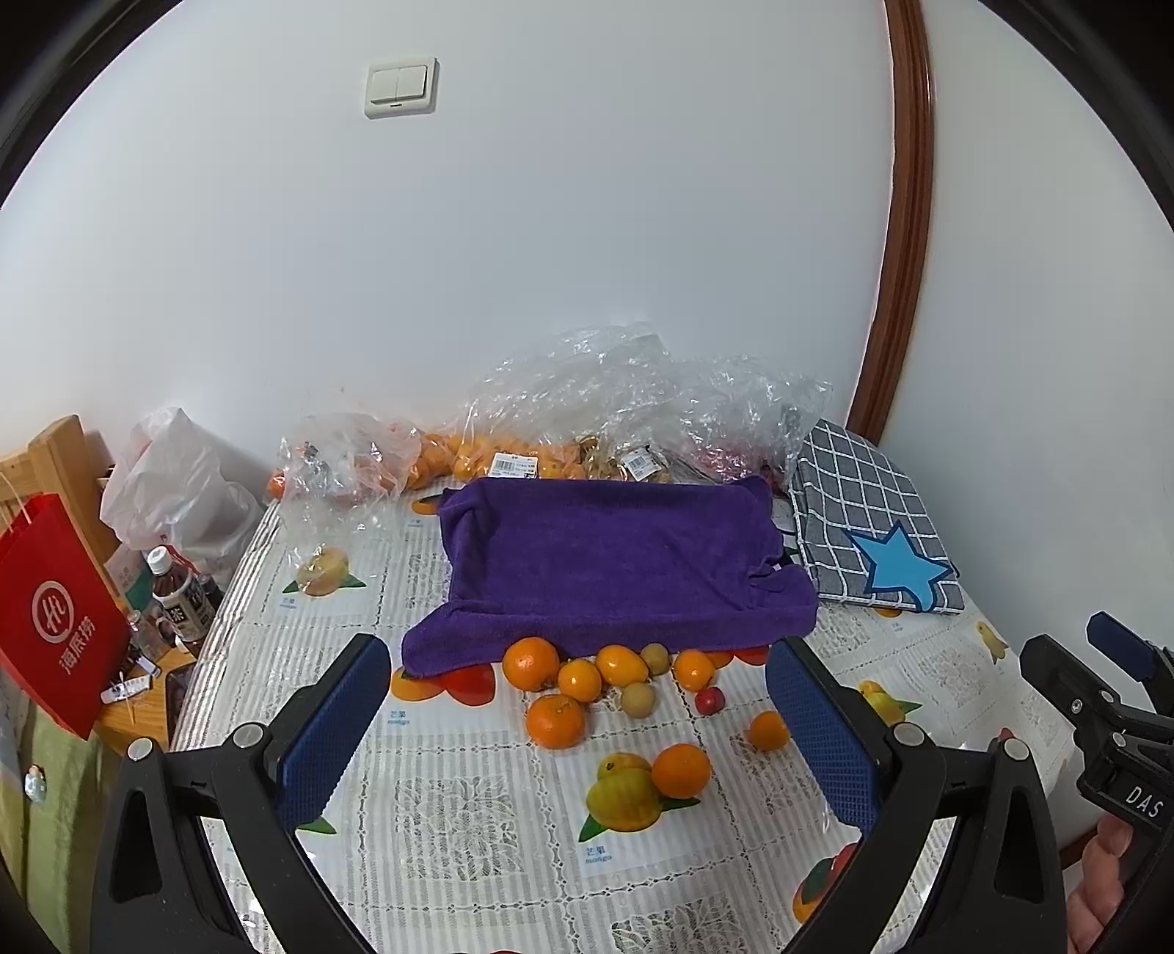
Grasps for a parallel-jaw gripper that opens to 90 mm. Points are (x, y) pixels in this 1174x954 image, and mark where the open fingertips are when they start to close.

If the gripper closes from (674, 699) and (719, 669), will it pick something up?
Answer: Yes

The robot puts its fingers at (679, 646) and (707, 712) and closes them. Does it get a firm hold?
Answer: No

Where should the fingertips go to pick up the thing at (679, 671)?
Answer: [[674, 697], [721, 674]]

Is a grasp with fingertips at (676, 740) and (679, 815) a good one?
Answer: Yes

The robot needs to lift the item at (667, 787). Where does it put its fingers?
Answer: [[641, 754], [712, 799]]

